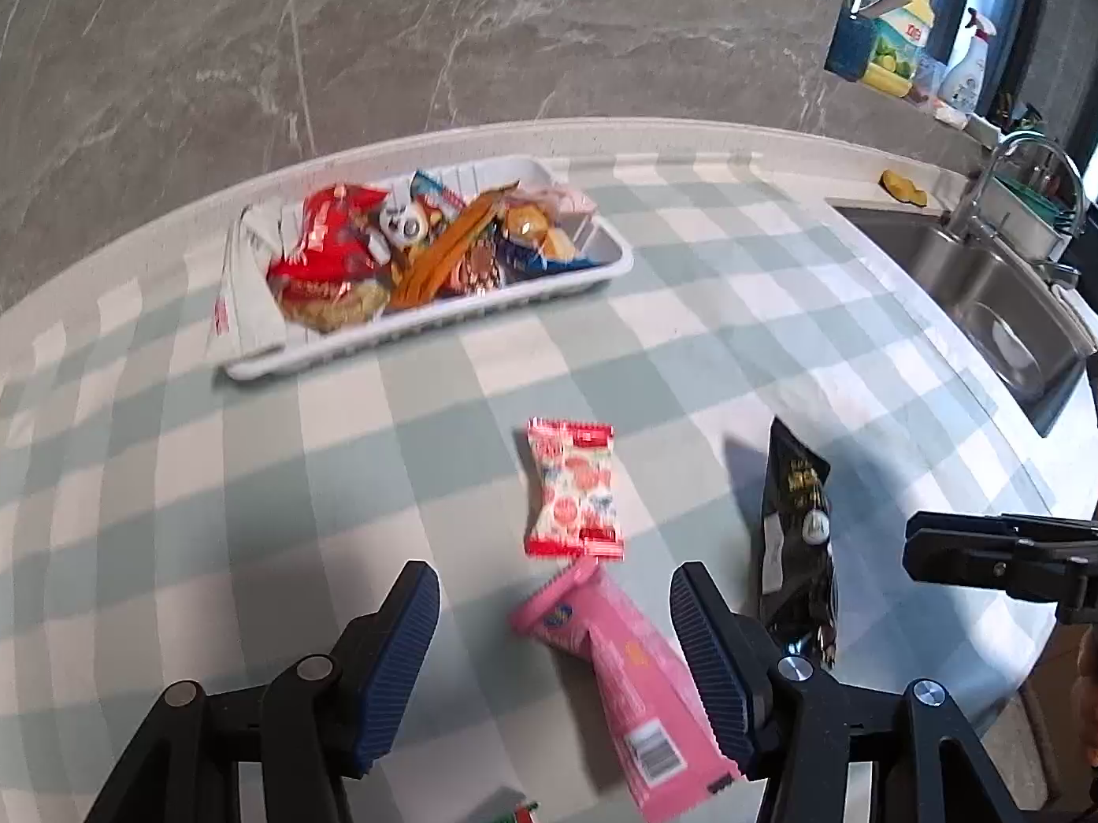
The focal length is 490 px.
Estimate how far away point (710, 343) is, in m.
0.327
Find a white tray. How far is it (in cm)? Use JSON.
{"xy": [616, 257], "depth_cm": 33.2}
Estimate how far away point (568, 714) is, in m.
0.191
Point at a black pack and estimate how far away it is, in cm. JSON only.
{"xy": [796, 534], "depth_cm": 21.7}
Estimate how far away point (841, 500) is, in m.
0.265
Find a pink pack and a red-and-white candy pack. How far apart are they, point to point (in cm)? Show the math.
Pink pack: pixel (630, 693), depth ≈ 16.7 cm
Red-and-white candy pack: pixel (573, 491), depth ≈ 23.5 cm
Offset in the image plane ≈ 7.5 cm
Depth offset = 23.5 − 16.7 = 6.8 cm
Total distance = √(offset in the image plane² + depth offset²) = √(7.5² + 6.8²) = 10.1 cm
